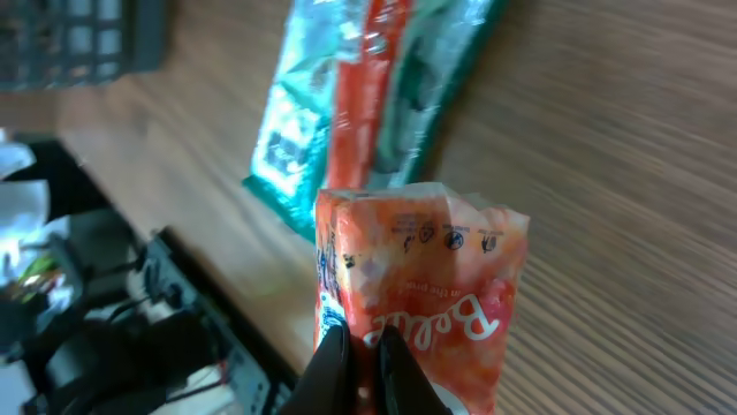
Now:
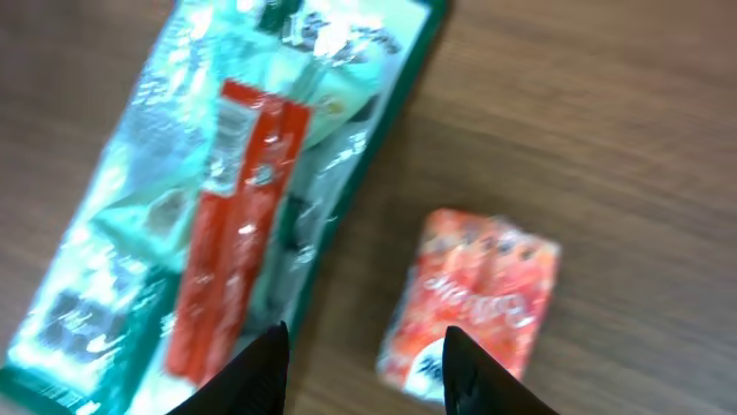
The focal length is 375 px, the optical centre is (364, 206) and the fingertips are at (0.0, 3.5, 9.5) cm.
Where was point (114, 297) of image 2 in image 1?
[300, 137]
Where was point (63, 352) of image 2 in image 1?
[277, 170]
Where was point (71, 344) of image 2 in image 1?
[280, 165]
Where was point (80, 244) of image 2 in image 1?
[279, 99]
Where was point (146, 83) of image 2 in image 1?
out of view
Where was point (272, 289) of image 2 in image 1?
[397, 139]
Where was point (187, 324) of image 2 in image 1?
[336, 158]
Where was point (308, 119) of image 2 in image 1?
out of view
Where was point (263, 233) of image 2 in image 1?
[381, 93]
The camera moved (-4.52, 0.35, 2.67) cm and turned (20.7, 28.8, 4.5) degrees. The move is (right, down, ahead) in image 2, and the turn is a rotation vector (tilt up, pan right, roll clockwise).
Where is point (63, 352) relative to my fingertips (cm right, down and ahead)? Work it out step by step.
Same point in image 1: (277, 170)
Lens distortion: too large to triangulate
Estimated depth ≈ 18.2 cm
Right of the camera ≈ -14.8 cm
Down from the camera ≈ 7.2 cm
Offset = (right, down, depth) − fingertips = (-14.8, 7.2, 18.2) − (0.0, 3.5, 9.5) = (-14.8, 3.7, 8.7) cm
If I closed now, would that point be between the fingertips? no
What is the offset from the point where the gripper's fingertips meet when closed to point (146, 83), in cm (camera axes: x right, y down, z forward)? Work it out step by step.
Same point in image 1: out of view, so can't triangulate
Estimated depth ≈ 19.3 cm
Right of the camera ≈ -11.4 cm
Down from the camera ≈ -6.4 cm
Offset = (right, down, depth) − fingertips = (-11.4, -6.4, 19.3) − (0.0, 3.5, 9.5) = (-11.4, -9.9, 9.8) cm
If I closed now, would that point be between the fingertips? no
